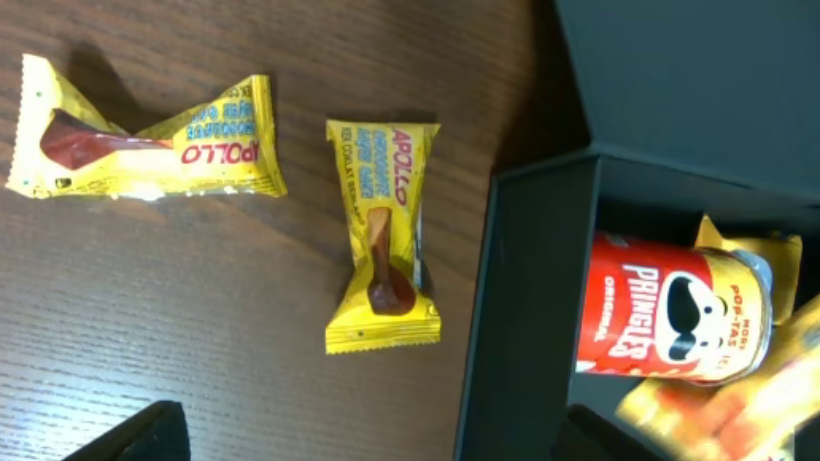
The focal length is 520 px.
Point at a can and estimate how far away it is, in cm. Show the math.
Location: (676, 301)
Endpoints: (669, 378), (685, 248)
Span in pixels = sqrt((685 - 669)**2 + (378 - 248)**2) = 131 px
True span ~ 5.7 cm
Distance = focal length * true span / span in pixels = 520 * 5.7 / 131 = 22.6 cm
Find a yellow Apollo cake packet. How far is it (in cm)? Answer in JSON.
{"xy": [202, 153], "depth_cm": 20.7}
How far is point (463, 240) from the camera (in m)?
0.27
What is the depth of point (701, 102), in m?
0.22
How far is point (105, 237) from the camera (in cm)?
22.8
